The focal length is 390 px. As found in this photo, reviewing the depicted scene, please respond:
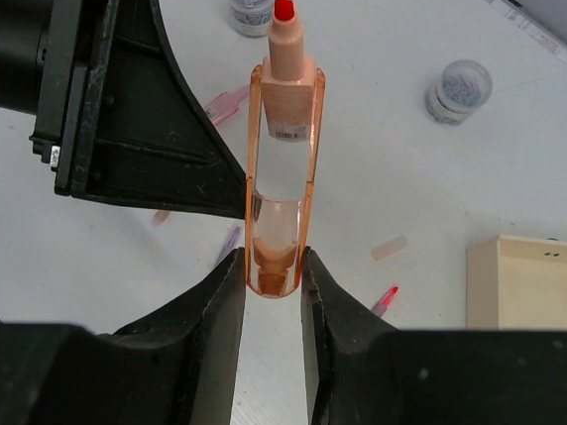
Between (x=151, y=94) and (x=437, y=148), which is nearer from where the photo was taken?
(x=151, y=94)

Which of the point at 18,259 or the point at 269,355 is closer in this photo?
the point at 269,355

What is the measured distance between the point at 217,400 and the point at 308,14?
519mm

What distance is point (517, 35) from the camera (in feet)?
1.616

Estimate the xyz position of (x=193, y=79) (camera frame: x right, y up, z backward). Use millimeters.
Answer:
(-112, 166, -486)

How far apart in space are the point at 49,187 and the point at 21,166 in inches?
1.80

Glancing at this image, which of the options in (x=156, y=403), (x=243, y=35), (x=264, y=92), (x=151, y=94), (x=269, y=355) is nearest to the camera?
(x=156, y=403)

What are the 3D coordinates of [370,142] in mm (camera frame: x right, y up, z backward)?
(103, 84, -461)

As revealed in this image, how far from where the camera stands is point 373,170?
45.2 centimetres

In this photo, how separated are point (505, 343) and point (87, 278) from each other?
46.4cm

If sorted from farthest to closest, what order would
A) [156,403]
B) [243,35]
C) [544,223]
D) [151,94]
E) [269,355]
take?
1. [243,35]
2. [544,223]
3. [269,355]
4. [151,94]
5. [156,403]

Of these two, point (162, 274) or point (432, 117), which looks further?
point (432, 117)

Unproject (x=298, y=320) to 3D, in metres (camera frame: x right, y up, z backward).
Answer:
(0.017, -0.115, -0.412)

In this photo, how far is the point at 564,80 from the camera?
1.559ft

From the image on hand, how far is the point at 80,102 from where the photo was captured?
14.2cm

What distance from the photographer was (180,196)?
0.175 metres

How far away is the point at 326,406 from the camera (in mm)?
61

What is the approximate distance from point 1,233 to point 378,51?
50.0cm

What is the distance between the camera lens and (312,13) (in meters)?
0.507

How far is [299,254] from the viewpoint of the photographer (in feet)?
0.456

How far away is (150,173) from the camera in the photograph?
16.7 cm

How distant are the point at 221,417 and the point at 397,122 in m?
0.432

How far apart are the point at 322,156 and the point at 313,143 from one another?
0.329m
